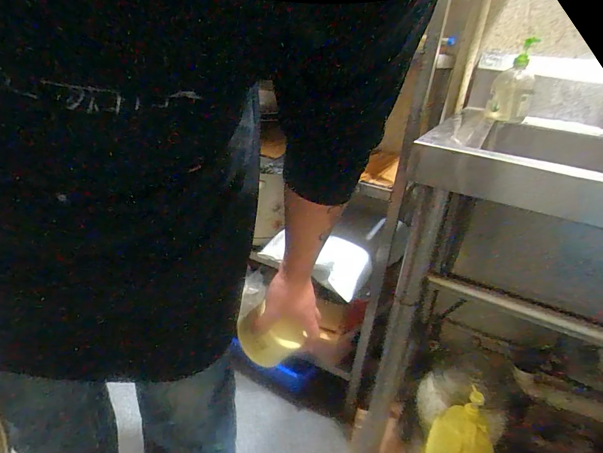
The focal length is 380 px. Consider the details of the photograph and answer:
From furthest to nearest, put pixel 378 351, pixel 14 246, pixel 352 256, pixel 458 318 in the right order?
pixel 458 318 > pixel 378 351 > pixel 352 256 > pixel 14 246

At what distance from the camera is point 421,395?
1.08 meters

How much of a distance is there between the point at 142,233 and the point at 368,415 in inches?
31.79

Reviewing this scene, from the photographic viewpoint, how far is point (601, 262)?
46.6cm

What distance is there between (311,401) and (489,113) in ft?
2.98

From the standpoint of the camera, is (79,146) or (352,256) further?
(352,256)

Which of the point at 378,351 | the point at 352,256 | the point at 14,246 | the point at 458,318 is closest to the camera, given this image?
the point at 14,246

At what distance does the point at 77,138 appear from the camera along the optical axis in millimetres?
458

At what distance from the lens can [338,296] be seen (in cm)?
86.7

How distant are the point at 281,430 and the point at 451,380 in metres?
0.48

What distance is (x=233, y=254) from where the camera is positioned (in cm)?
51.1

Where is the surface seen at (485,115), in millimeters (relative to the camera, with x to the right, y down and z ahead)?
(422, -254, 869)

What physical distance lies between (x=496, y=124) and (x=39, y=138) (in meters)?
0.87

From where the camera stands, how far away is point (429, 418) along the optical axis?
100.3 cm

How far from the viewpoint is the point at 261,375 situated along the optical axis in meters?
1.18

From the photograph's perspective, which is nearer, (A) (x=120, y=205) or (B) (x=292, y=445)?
(A) (x=120, y=205)

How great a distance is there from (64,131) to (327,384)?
0.95 meters

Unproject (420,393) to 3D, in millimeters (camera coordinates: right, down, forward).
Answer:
(339, 473, 1074)

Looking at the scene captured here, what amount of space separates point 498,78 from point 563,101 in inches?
6.59

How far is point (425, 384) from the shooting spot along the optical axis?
107.3 centimetres

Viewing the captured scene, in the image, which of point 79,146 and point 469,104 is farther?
point 469,104

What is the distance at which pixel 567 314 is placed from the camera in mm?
511

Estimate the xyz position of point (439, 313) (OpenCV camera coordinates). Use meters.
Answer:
(0.409, 0.256, 1.118)
